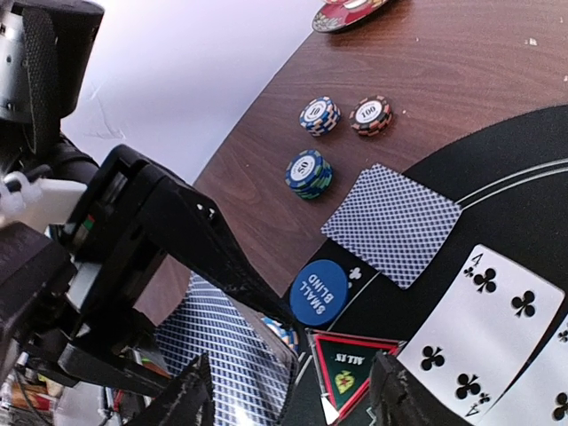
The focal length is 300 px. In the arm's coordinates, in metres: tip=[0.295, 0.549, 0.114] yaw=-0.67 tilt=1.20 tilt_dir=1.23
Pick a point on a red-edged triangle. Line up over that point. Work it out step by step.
Red-edged triangle: pixel (343, 355)
Going straight down, the gripper lands at: (293, 371)
Error right in the picture ≈ -0.030 m (measured parallel to the ground, though from here the point appears right of the landing spot)
Error up in the picture ≈ 0.021 m
Picture right, in the arm's axes = (cos(yaw), sin(yaw)) = (cos(-0.67), sin(-0.67)) = (0.784, -0.621)
Picture up, in the arm's axes = (-sin(yaw), cos(yaw)) = (0.621, 0.784)
Move = error right * picture right + error up * picture up = -0.030 * (0.784, -0.621) + 0.021 * (0.621, 0.784) = (-0.010, 0.035) m
New position = tip + move = (0.295, 0.549) + (-0.010, 0.035) = (0.285, 0.584) m
Length of the move = sqrt((-0.010)^2 + 0.035^2) = 0.036 m
Lined up before moving (within 0.02 m)? 0.036 >= 0.02, so no
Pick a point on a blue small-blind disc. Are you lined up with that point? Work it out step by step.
Blue small-blind disc: pixel (320, 287)
Going straight down, the gripper lands at: (293, 371)
Error right in the picture ≈ -0.042 m (measured parallel to the ground, though from here the point appears right of the landing spot)
Error up in the picture ≈ 0.071 m
Picture right, in the arm's axes = (cos(yaw), sin(yaw)) = (cos(-0.67), sin(-0.67)) = (0.784, -0.621)
Picture up, in the arm's axes = (-sin(yaw), cos(yaw)) = (0.621, 0.784)
Move = error right * picture right + error up * picture up = -0.042 * (0.784, -0.621) + 0.071 * (0.621, 0.784) = (0.011, 0.082) m
New position = tip + move = (0.295, 0.549) + (0.011, 0.082) = (0.306, 0.631) m
Length of the move = sqrt(0.011^2 + 0.082^2) = 0.083 m
Lined up (within 0.02 m)? 0.083 >= 0.02, so no
